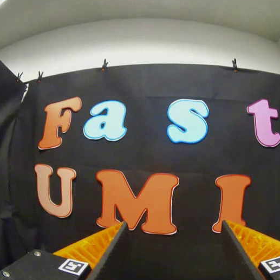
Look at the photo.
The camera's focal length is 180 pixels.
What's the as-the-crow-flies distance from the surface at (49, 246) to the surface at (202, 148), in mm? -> 1073mm
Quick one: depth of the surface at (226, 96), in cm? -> 73.6cm
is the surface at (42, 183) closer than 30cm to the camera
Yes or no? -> no
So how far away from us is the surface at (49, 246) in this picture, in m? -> 0.778m
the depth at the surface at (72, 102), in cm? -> 92.7cm
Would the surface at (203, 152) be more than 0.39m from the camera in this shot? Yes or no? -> yes
